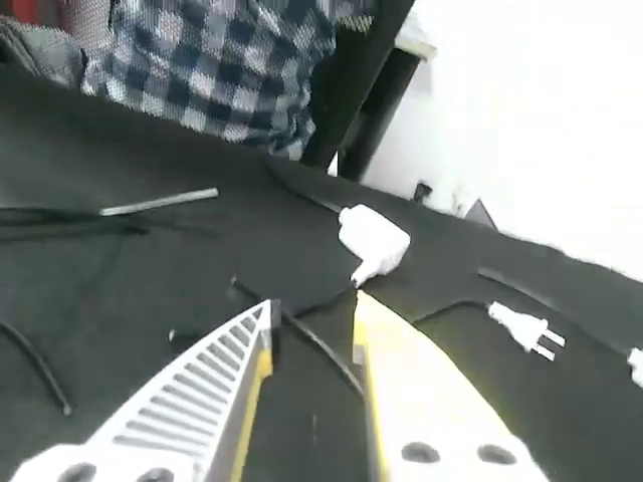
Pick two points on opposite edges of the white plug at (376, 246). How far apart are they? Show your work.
Real span ≈ 5.4 cm
Opposite edges: (365, 206), (384, 273)
Span in the image = √((384 − 365)² + (273 − 206)²) = 70 px
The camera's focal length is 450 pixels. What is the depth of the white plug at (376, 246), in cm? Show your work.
Distance = focal length × real span / span in the image = 450 × 5.4 / 70 = 34.7 cm
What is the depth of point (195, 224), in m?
0.30
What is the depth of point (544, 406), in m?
0.28
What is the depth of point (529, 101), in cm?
130.2
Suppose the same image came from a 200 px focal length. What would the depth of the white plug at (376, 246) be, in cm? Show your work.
Distance = focal length × real span / span in the image = 200 × 5.4 / 70 = 15.4 cm
